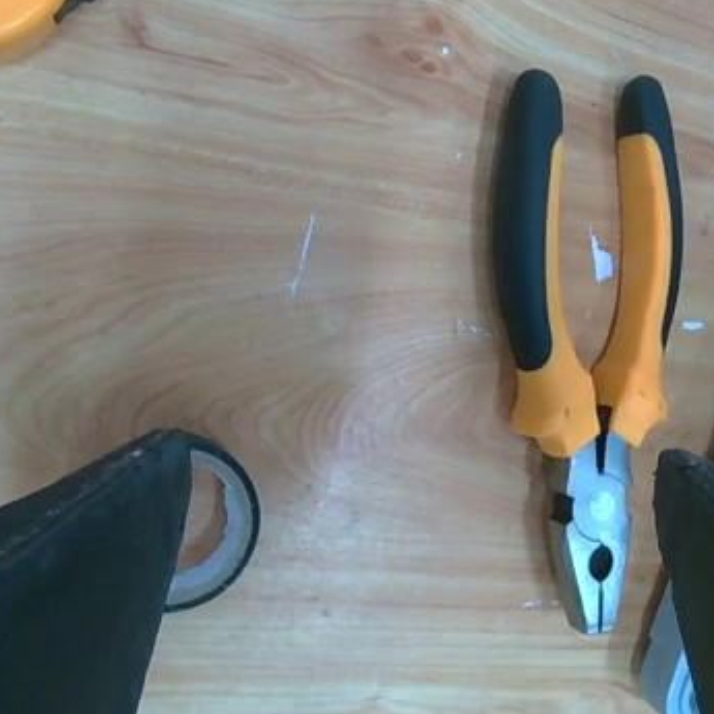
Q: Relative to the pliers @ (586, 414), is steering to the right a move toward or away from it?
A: toward
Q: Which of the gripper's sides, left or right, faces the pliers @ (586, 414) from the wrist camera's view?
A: right
